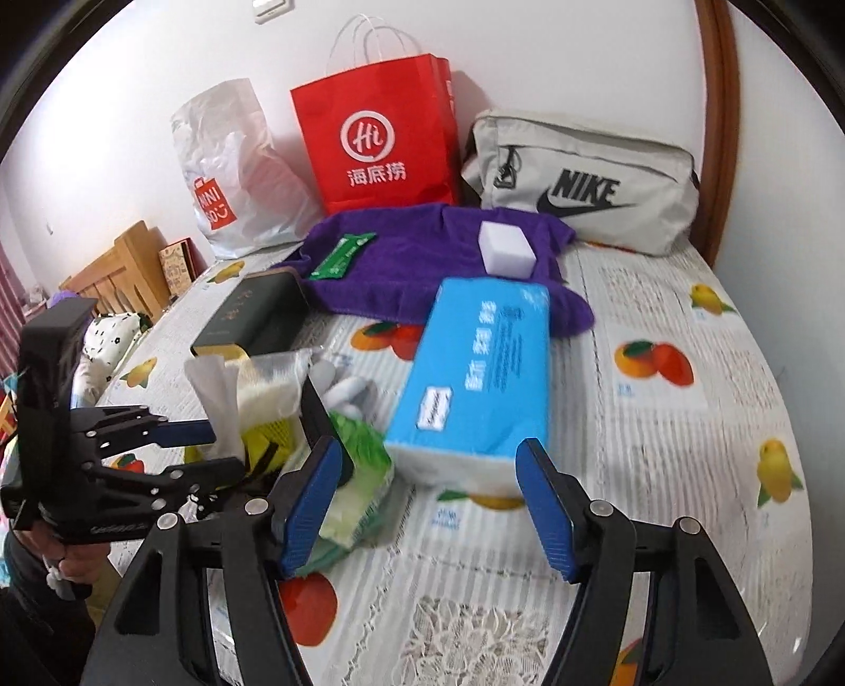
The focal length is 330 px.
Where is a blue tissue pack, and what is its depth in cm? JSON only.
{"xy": [476, 391], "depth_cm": 17.9}
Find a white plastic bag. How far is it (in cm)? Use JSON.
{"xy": [251, 203], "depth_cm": 42.7}
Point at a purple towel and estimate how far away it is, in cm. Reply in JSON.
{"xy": [423, 244], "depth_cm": 42.2}
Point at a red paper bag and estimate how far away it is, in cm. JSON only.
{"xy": [379, 127], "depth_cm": 38.5}
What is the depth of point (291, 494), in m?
0.080
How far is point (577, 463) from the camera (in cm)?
19.8
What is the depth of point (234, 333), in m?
0.250
